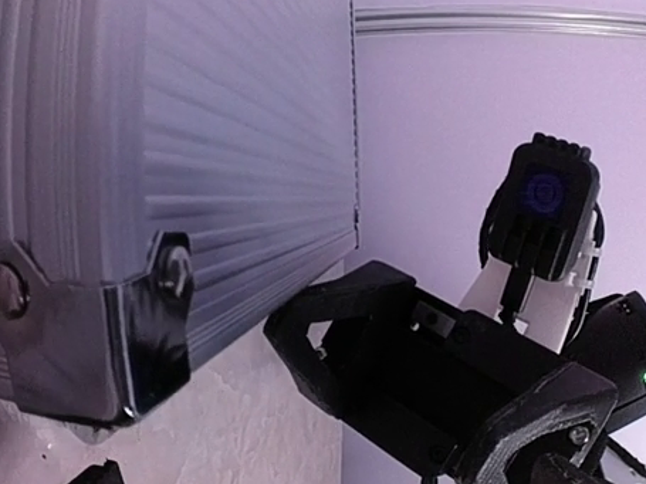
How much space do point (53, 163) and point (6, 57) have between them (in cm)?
1.4

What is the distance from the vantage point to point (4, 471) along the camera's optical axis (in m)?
0.09

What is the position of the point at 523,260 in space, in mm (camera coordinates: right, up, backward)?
(78, -7, -185)

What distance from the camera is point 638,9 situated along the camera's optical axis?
602mm

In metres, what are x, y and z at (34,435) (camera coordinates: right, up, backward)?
(-0.071, -0.048, -0.104)

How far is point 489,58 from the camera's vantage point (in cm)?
68.3

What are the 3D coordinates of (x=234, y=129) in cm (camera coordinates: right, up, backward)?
(-1.4, 1.8, -7.8)

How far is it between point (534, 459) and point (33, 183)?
163 mm

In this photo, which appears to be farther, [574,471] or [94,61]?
[574,471]

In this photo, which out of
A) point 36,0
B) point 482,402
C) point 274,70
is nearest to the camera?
point 36,0

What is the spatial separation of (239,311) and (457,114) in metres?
0.66

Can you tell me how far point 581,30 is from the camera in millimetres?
649

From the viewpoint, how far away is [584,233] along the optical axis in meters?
0.18

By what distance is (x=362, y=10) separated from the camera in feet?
2.27

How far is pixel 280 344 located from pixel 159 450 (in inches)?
2.55

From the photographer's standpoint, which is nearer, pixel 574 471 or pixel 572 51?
pixel 574 471

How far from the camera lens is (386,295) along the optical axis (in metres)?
0.20

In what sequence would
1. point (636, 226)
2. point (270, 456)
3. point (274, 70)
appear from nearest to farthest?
point (274, 70), point (270, 456), point (636, 226)

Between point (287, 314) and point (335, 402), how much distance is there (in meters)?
0.06

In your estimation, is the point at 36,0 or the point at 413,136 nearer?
the point at 36,0

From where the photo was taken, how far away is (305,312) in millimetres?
159

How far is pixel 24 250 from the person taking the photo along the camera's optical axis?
0.04 meters

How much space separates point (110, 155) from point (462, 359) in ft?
0.56
